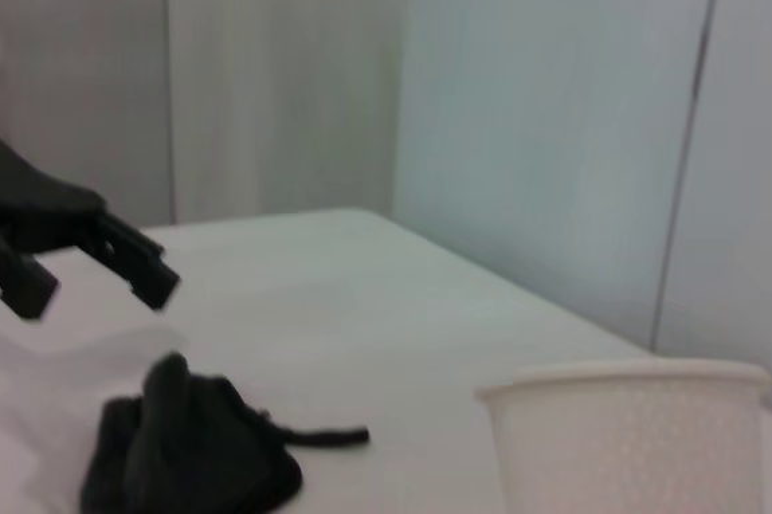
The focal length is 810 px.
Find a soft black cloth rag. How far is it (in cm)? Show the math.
Location: (183, 447)
Endpoints: (98, 434), (368, 434)
Apparent size = 368 - 98 = 270 px
True size ≈ 13.3 cm
Distance from the camera = focal length × true size / apparent size = 810 × 13.3 / 270 = 39.9 cm
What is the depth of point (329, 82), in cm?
129.5
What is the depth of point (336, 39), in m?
1.269
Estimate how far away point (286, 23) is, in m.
1.401
